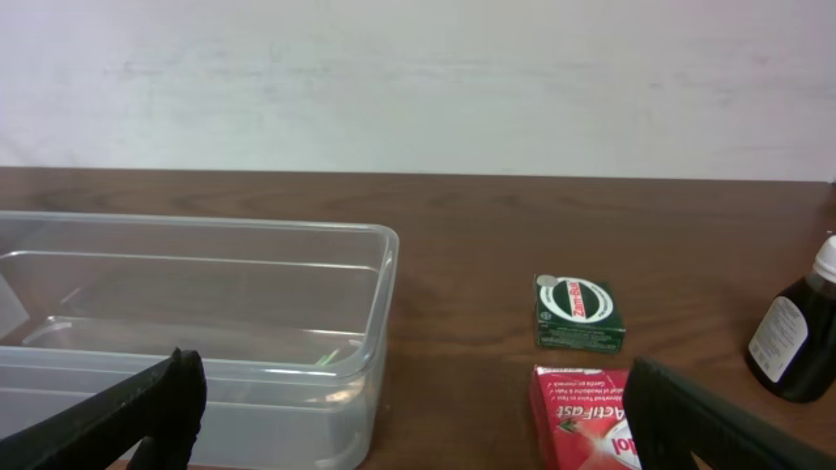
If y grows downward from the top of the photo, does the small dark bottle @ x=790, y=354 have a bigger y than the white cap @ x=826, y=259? yes
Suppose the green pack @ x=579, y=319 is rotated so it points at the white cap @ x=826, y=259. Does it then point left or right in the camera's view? right
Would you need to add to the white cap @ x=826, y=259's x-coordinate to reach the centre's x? no
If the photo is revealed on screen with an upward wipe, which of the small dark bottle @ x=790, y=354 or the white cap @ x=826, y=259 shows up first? the small dark bottle
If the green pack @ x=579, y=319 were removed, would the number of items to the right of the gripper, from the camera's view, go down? yes
